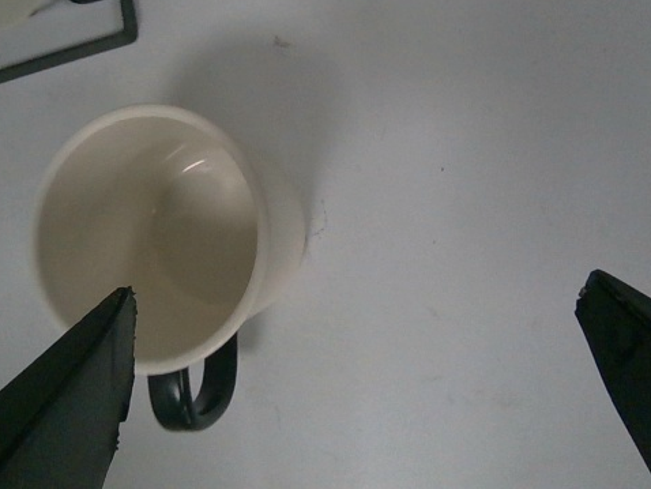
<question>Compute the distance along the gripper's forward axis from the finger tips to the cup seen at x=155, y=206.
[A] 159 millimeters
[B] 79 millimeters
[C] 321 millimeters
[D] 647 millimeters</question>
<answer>[A]</answer>
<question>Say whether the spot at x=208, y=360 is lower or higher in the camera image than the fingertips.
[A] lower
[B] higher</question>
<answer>[A]</answer>
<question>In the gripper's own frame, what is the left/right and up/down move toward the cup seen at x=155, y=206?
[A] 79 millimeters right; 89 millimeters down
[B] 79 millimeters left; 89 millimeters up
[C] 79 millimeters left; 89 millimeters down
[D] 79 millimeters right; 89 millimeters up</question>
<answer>[C]</answer>
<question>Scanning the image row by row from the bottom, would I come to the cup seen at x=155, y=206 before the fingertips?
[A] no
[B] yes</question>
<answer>[A]</answer>
